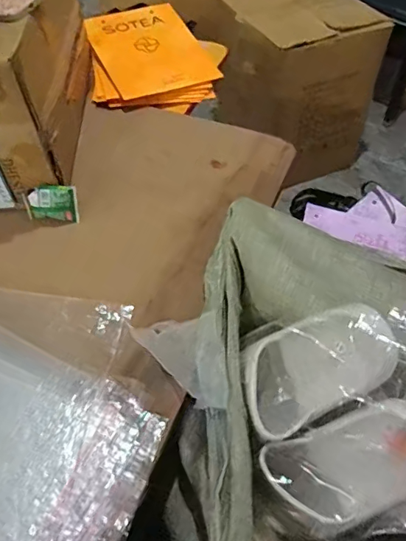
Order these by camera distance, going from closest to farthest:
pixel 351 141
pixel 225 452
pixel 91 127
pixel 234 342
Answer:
pixel 225 452, pixel 234 342, pixel 91 127, pixel 351 141

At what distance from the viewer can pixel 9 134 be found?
60.9cm

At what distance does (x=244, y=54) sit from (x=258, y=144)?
712 millimetres

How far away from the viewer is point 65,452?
49.8 cm

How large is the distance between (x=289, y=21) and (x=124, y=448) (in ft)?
4.157

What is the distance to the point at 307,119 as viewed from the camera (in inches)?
56.61

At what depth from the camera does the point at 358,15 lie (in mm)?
1317

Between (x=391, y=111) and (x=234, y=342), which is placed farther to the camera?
(x=391, y=111)

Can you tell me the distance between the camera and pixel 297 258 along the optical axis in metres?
0.547

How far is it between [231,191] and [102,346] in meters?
0.308

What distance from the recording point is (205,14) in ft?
5.666

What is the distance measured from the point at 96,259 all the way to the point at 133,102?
1.044 ft

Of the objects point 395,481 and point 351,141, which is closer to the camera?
point 395,481

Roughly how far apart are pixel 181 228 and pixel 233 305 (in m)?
0.183

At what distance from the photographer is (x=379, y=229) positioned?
2.571ft

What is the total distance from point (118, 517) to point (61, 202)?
415 mm

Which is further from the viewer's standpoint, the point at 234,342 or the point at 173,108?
the point at 173,108

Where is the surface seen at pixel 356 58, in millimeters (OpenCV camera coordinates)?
(445, -615, 1335)

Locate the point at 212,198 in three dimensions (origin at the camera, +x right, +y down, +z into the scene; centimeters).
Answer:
(1.5, -10.9, 70.8)

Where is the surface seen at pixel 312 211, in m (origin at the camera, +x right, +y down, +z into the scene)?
(0.187, -0.101, 0.799)

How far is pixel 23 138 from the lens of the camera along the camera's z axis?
615mm

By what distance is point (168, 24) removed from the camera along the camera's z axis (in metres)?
0.970

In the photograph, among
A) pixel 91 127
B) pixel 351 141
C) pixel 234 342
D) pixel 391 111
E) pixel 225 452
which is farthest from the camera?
pixel 391 111
